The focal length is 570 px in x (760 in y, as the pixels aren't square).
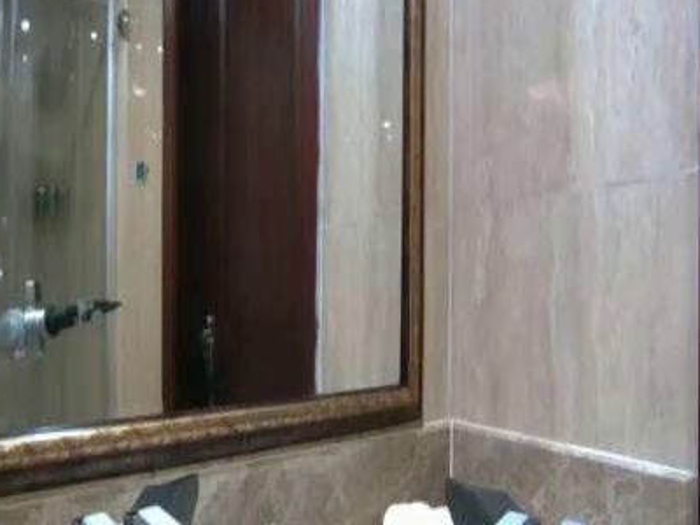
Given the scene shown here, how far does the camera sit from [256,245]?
1.60m

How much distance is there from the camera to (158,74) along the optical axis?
1.81m

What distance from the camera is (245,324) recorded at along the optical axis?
5.301 ft

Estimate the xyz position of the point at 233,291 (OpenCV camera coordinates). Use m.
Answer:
(-0.347, 0.065, 1.672)

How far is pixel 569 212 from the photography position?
0.88 metres

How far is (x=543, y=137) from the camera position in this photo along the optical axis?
3.014ft

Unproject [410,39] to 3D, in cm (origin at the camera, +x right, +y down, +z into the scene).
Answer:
(9.4, -26.6, 94.2)

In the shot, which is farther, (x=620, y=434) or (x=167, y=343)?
(x=167, y=343)

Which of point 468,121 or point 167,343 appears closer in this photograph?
point 468,121

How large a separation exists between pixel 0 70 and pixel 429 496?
2030 millimetres

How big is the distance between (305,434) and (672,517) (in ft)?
1.54

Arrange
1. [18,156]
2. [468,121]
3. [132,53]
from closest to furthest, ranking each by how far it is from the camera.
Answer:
1. [468,121]
2. [132,53]
3. [18,156]

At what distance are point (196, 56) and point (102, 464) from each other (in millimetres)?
1408

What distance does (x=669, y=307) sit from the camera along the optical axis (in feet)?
2.55

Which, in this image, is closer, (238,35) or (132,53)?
(238,35)

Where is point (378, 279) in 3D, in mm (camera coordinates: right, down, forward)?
(55, 26, 1145)

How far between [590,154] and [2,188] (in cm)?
215.0

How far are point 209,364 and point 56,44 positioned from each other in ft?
4.18

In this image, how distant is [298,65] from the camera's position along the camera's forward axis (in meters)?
1.35

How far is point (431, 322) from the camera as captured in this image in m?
0.99

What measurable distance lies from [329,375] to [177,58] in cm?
100.1

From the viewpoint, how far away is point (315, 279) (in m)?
1.25

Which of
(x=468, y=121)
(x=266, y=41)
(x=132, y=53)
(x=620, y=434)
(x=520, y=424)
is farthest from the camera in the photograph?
(x=132, y=53)
